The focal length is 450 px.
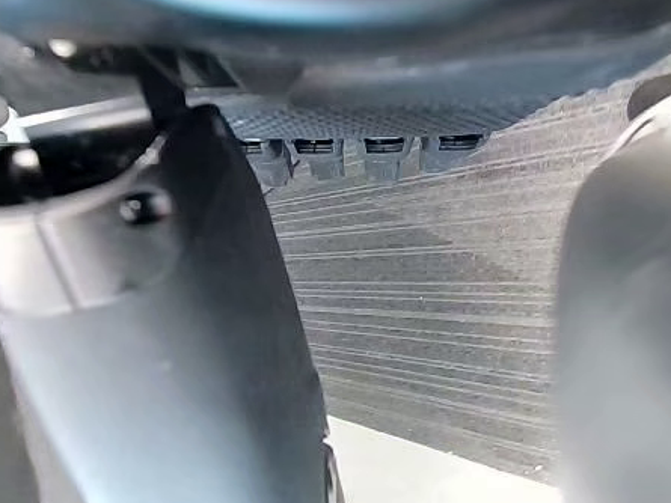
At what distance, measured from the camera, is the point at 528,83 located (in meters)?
0.067

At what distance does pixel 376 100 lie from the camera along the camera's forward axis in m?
0.071

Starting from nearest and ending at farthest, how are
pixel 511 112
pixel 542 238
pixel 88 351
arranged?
pixel 88 351 < pixel 511 112 < pixel 542 238

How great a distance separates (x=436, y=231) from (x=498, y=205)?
113 mm

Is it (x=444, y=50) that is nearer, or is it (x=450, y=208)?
(x=444, y=50)

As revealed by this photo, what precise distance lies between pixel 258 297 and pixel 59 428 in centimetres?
3.0

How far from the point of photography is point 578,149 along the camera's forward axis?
1.863 ft

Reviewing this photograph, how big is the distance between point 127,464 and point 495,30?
7.1cm

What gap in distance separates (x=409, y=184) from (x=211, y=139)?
0.722 meters

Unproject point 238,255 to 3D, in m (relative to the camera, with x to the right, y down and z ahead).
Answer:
(-0.013, 0.000, 0.062)

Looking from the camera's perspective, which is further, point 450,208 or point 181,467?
point 450,208

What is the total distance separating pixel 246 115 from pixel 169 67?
0.062ft

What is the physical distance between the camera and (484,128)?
0.085 m

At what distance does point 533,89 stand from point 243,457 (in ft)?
0.222

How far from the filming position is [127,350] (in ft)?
0.180

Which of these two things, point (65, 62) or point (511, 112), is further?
point (511, 112)

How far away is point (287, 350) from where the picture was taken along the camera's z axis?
68 mm

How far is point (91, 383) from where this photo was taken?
0.184 feet

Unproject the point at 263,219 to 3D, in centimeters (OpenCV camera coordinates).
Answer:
(-1.1, -0.5, 6.9)

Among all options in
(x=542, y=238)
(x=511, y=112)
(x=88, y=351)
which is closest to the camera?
(x=88, y=351)

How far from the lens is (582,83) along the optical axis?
6.8 centimetres

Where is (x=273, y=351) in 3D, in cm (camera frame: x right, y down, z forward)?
(-0.9, 1.4, 6.6)

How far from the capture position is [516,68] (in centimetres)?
6.2
